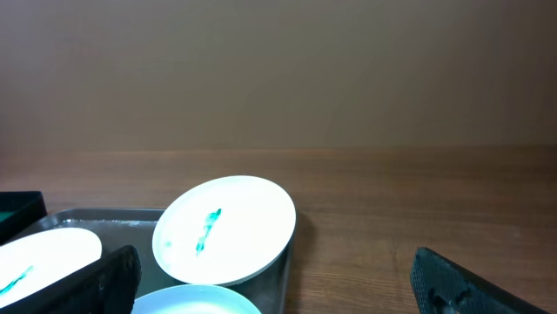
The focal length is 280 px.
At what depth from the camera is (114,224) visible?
0.429 meters

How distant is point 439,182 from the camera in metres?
0.463

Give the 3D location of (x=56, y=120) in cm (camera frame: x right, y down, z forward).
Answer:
(-55.2, -8.8, 70.2)

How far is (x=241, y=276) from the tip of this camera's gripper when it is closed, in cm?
21.9

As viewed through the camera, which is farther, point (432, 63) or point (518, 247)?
point (432, 63)

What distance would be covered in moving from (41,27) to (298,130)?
0.593 metres

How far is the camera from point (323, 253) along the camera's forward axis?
344 millimetres

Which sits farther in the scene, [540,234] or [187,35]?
[187,35]

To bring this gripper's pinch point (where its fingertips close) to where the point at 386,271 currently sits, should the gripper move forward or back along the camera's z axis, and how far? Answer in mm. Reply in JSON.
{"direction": "forward", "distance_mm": 215}

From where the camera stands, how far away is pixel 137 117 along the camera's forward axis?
662mm

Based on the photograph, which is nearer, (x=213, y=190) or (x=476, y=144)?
(x=213, y=190)

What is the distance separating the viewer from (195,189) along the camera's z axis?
0.423 meters

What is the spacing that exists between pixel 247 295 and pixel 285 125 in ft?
1.269

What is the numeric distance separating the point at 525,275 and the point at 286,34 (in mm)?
489

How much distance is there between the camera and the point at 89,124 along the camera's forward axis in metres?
0.692

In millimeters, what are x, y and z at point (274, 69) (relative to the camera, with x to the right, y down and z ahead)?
(-3, -173, 565)

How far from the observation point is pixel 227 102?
24.08 inches

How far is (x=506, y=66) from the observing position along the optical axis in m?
0.501

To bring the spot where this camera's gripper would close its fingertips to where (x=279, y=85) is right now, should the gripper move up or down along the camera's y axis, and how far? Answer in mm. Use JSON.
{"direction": "up", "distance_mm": 178}

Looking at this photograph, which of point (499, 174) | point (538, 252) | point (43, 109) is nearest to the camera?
point (538, 252)

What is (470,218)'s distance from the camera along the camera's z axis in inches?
14.86

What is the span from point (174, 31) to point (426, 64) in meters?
0.490

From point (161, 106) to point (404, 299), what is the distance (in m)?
0.588

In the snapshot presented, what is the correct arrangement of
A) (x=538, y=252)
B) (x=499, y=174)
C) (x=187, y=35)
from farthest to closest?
1. (x=187, y=35)
2. (x=499, y=174)
3. (x=538, y=252)

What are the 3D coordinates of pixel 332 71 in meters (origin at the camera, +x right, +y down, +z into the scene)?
(0.111, -0.165, 0.550)

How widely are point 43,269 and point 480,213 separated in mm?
581

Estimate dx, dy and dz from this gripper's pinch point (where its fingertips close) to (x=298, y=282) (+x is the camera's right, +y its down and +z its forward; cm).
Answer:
(2.4, 10.3, 21.3)
